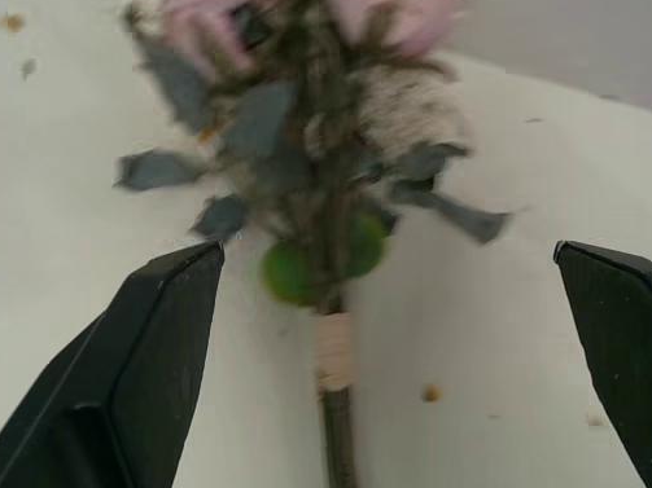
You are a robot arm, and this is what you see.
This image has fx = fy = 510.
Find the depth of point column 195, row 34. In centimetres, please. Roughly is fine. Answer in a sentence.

The photo places point column 195, row 34 at a depth of 17cm.

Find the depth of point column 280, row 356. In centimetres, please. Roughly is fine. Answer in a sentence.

The photo places point column 280, row 356 at a depth of 20cm.

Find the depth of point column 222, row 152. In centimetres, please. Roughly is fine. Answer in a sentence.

The photo places point column 222, row 152 at a depth of 20cm.

